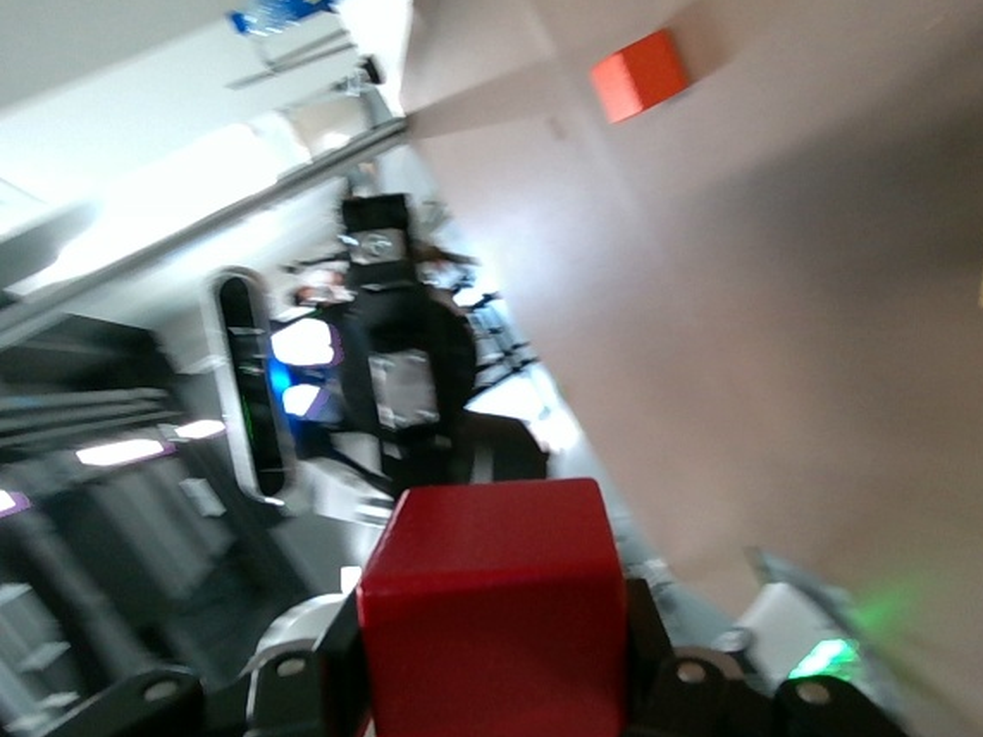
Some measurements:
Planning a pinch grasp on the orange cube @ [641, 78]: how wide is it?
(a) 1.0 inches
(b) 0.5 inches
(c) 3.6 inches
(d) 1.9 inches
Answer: d
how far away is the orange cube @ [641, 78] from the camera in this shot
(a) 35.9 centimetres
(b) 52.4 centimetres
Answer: b
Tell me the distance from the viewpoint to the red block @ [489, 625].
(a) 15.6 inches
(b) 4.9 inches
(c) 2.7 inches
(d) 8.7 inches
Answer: b
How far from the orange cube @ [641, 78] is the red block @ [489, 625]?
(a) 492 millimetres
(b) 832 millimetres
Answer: a
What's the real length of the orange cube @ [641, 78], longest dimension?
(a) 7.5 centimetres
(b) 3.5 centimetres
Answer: a
